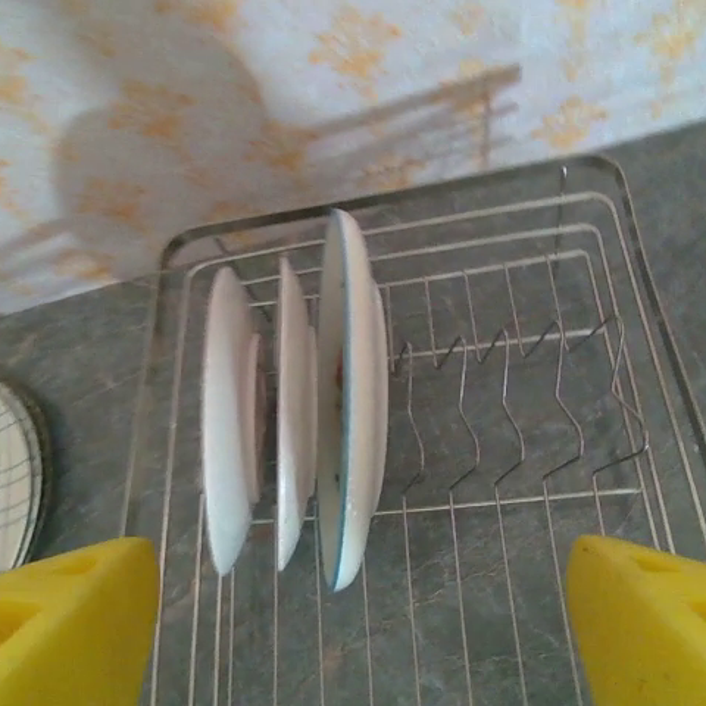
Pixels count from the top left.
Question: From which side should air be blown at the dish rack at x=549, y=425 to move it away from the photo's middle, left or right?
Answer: left

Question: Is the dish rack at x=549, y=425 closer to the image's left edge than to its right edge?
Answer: no

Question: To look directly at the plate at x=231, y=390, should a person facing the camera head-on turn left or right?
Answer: right

